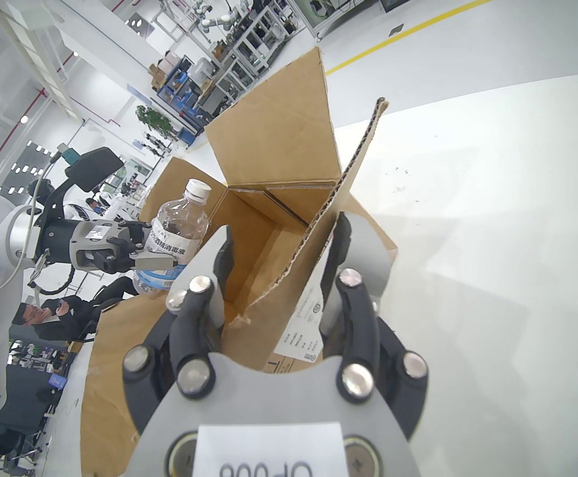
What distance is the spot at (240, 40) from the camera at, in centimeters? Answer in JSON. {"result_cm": 404.2}
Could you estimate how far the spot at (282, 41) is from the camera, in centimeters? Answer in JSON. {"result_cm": 439.4}
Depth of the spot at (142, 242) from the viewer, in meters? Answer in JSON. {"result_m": 0.320}
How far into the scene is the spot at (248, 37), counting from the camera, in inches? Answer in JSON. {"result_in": 164.3}
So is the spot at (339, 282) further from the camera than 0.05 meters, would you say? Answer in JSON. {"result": true}
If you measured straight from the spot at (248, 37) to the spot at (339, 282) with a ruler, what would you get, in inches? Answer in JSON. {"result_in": 223.7}
